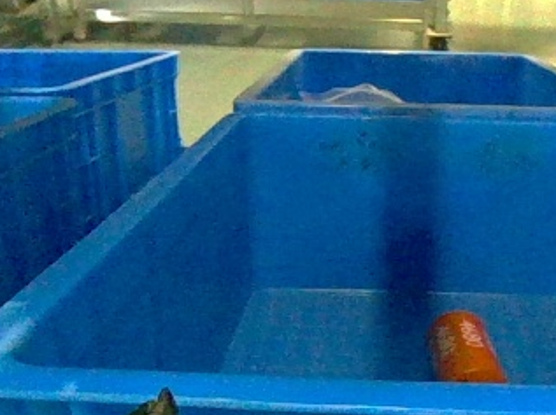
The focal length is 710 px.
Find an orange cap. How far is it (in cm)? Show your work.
Position in the image: (463, 356)
Edges: (434, 364), (490, 341)
Apparent size = sqrt((490 - 434)^2 + (364 - 341)^2) = 61 px
Actual size ≈ 4.1 cm
Depth = focal length * actual size / apparent size = 710 * 4.1 / 61 = 47.7 cm
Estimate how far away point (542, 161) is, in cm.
58.8
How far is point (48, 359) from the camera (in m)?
0.23
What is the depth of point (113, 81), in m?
0.77
